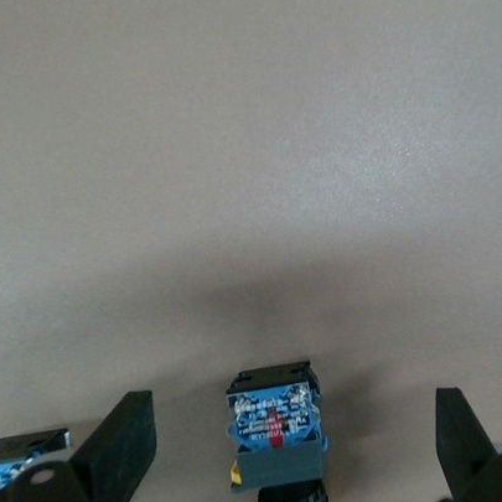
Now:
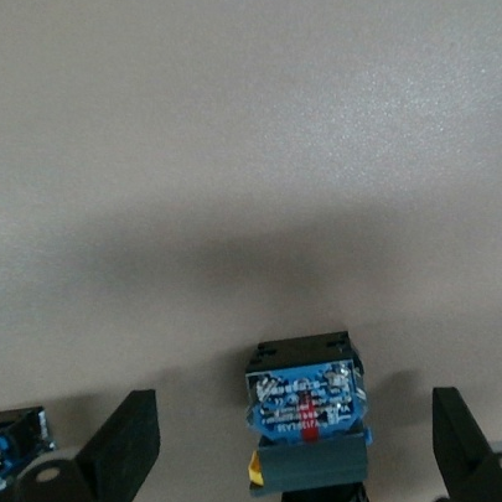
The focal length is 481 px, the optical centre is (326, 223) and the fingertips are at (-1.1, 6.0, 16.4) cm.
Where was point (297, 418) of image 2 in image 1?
[266, 429]
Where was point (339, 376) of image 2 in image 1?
[298, 395]
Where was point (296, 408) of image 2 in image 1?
[265, 421]
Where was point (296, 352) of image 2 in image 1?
[266, 378]
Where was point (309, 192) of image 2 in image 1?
[293, 244]
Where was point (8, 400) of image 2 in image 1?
[40, 424]
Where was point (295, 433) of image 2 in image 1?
[265, 441]
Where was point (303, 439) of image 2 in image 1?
[271, 445]
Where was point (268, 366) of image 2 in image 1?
[243, 388]
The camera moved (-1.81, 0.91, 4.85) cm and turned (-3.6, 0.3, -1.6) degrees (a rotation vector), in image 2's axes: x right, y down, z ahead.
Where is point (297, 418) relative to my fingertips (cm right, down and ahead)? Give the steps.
Same point in image 1: (266, 429)
Lens distortion: small
Corrected for the turn = (266, 429) rotated by (3.6, -0.3, 1.6) degrees = (260, 393)
Disparity in x = 260 - 297 = -37 px
Pixels from centre = 260 - 326 = -66 px
Depth = (focal length × move right - pixels from centre × move ahead) / disparity = (481 × (-1.81) - (-66) × 4.85) / (-37) = (-870.61 - (-320.1)) / (-37) = -550.51 / (-37) = 14.9 cm
Right of the camera = (x - centre x) × depth / focal length = (297 - 326) × 14.9 / 481 = -0.9 cm
Down from the camera = (y - centre y) × depth / focal length = (418 - 223) × 14.9 / 481 = 6.0 cm
From the fingertips = (right, down, depth) - fingertips = (-0.9, 6.0, 14.9) - (-1.1, 6.0, 16.4) = (0.2, 0.0, -1.5) cm
Would closing now pinch that exact spot? yes
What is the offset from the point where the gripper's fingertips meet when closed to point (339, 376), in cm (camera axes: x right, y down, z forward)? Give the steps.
Same point in image 1: (298, 395)
Lens distortion: small
Corrected for the turn = (298, 395) rotated by (3.6, -0.3, 1.6) degrees = (292, 361)
Disparity in x = 292 - 339 = -47 px
Pixels from centre = 292 - 326 = -34 px
Depth = (focal length × move right - pixels from centre × move ahead) / disparity = (481 × (-1.81) - (-34) × 4.85) / (-47) = (-870.61 - (-164.9)) / (-47) = -705.71 / (-47) = 15.0 cm
Right of the camera = (x - centre x) × depth / focal length = (339 - 326) × 15.0 / 481 = 0.4 cm
Down from the camera = (y - centre y) × depth / focal length = (376 - 223) × 15.0 / 481 = 4.8 cm
From the fingertips = (right, down, depth) - fingertips = (0.4, 4.8, 15.0) - (-1.1, 6.0, 16.4) = (1.5, -1.2, -1.4) cm
Would closing now pinch that exact spot? maybe
